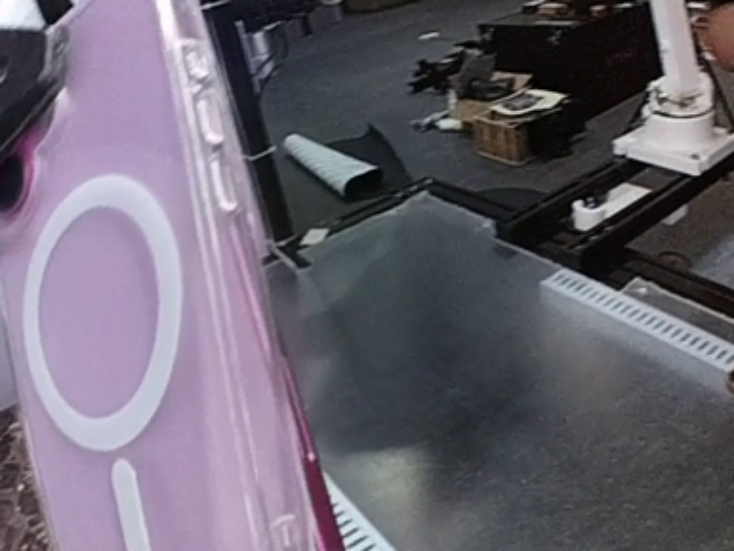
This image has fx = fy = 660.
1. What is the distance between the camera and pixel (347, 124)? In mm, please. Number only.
3909
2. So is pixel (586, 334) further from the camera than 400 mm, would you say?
yes
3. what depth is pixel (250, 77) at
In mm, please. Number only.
782
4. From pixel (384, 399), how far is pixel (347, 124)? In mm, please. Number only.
3459
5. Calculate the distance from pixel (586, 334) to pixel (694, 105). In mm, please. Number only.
444
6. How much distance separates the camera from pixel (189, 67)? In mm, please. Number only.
116
